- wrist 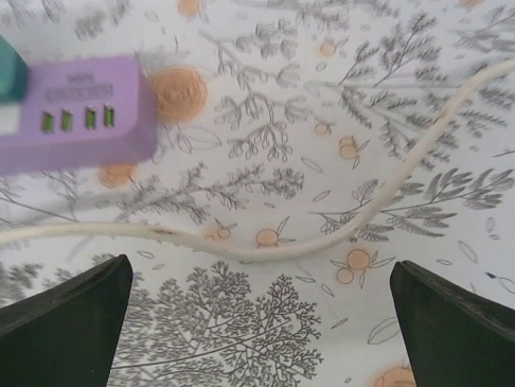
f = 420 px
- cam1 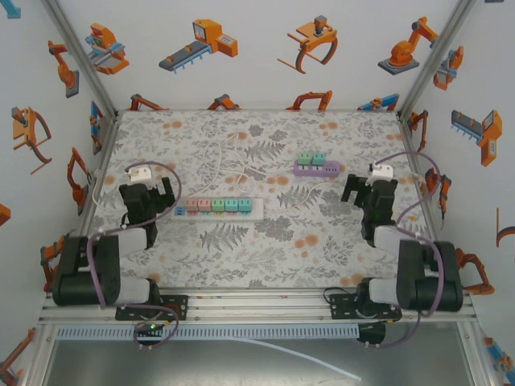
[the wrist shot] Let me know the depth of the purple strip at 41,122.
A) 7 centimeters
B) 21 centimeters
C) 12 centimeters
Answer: B
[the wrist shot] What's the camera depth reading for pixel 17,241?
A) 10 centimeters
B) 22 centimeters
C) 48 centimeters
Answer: B
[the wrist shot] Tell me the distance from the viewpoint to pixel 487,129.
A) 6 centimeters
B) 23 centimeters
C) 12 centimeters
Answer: B
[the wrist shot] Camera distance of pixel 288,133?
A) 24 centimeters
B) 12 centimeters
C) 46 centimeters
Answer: A
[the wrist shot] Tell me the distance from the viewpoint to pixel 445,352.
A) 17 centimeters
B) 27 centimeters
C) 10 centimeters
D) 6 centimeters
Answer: C
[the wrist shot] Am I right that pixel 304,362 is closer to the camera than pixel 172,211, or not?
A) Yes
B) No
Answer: A
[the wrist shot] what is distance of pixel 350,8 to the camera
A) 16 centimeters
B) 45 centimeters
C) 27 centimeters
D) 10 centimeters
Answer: C
